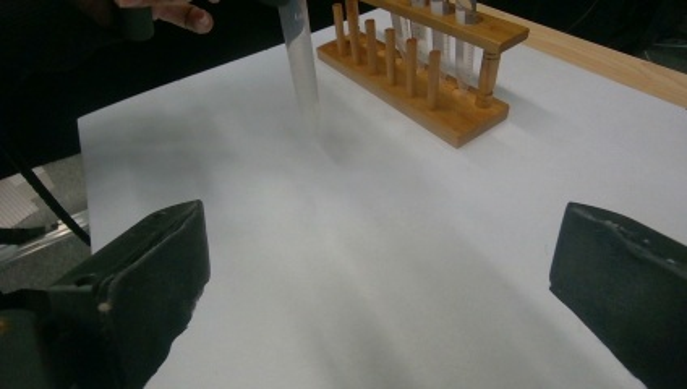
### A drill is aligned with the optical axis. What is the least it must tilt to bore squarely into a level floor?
42°

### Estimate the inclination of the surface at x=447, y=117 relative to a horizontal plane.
1°

